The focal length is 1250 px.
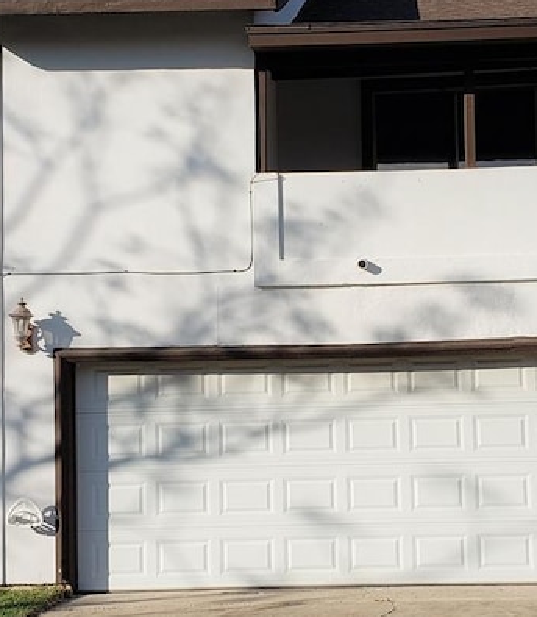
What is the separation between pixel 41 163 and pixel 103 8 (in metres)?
1.53

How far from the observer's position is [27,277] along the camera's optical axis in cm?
1153

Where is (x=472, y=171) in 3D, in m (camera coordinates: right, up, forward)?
(1.81, 1.22, 11.01)

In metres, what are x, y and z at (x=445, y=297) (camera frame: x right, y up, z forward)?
(1.57, 0.10, 11.04)

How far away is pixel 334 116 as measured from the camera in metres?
13.2

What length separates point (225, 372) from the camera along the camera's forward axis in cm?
1146

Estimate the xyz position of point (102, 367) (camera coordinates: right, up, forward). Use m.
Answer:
(-1.50, -0.53, 11.54)

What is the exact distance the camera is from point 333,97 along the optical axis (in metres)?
13.2

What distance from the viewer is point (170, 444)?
37.5ft

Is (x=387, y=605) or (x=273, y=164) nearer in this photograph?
(x=387, y=605)

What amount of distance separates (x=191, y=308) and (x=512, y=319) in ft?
9.43

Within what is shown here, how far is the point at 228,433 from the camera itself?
11389 mm

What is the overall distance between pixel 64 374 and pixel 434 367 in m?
3.33

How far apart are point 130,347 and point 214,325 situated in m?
0.79

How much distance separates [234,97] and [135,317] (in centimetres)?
220

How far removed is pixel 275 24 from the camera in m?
12.0

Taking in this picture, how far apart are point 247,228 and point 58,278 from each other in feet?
5.81

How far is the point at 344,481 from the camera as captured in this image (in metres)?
11.2

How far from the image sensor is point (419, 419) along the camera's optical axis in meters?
11.2
